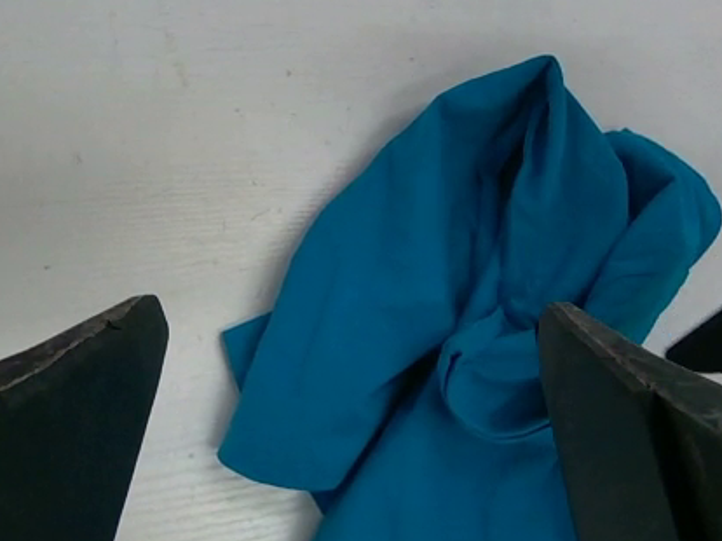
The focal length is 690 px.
the spot at (490, 306) distance from viewpoint (m) = 0.32
the spot at (307, 34) z-depth (m) = 0.36
the spot at (110, 205) distance from viewpoint (m) = 0.32
the spot at (351, 18) camera depth (m) = 0.36
true distance the spot at (307, 34) to the spot at (490, 306) (m) = 0.17
the spot at (60, 175) distance from viewpoint (m) = 0.31
sensor-to-spot at (517, 499) distance (m) = 0.34
sensor-to-spot at (108, 61) distance (m) = 0.32
